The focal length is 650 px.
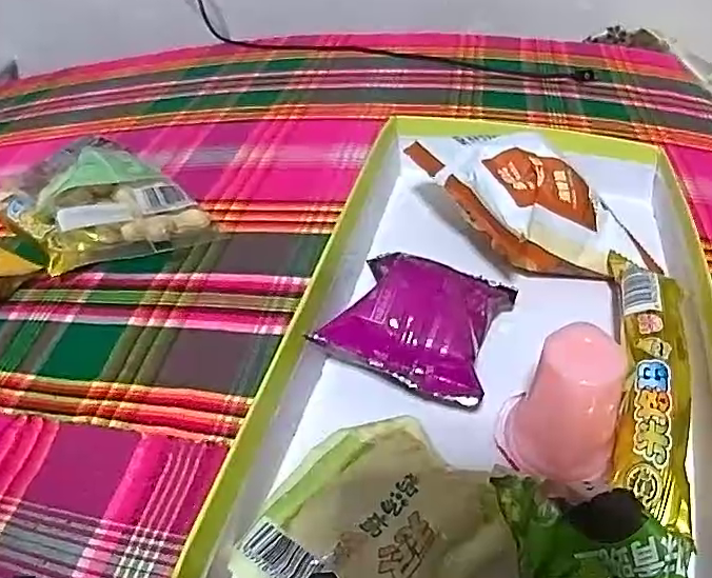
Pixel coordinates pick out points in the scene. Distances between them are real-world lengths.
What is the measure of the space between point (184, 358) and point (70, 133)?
321mm

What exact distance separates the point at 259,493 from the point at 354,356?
2.27 inches

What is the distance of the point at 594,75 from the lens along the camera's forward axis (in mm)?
487

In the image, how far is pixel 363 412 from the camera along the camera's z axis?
0.228 m

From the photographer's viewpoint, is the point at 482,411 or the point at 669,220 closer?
the point at 482,411

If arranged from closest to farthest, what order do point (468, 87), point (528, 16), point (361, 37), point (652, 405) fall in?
point (652, 405) → point (468, 87) → point (361, 37) → point (528, 16)

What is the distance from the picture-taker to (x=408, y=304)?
0.735ft

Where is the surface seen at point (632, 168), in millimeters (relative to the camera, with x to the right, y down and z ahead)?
(152, -69, 327)

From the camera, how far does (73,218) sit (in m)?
0.285

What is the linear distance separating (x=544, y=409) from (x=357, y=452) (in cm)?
5.9

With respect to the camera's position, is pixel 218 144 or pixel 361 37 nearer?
pixel 218 144

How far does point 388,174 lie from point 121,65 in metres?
0.416

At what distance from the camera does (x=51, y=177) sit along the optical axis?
373mm

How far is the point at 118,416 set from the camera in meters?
0.238

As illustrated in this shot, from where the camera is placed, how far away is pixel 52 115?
0.539 m

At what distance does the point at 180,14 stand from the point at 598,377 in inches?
30.08

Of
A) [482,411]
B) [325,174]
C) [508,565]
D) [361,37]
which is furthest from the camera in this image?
[361,37]

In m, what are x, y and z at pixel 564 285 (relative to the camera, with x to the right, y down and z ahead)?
(0.092, -0.005, 0.276)

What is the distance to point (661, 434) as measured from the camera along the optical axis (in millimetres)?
187

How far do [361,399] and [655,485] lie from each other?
0.108 meters

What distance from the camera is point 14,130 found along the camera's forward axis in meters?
0.527

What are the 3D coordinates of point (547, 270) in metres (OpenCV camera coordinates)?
(0.083, -0.011, 0.274)

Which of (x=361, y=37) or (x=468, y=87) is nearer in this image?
(x=468, y=87)
